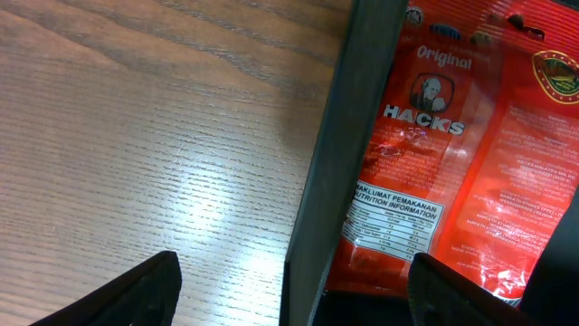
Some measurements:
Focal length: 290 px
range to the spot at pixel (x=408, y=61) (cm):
13.3
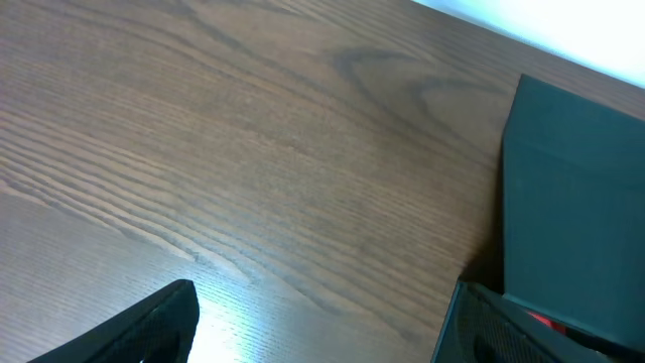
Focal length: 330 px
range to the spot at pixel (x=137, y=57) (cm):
35.1
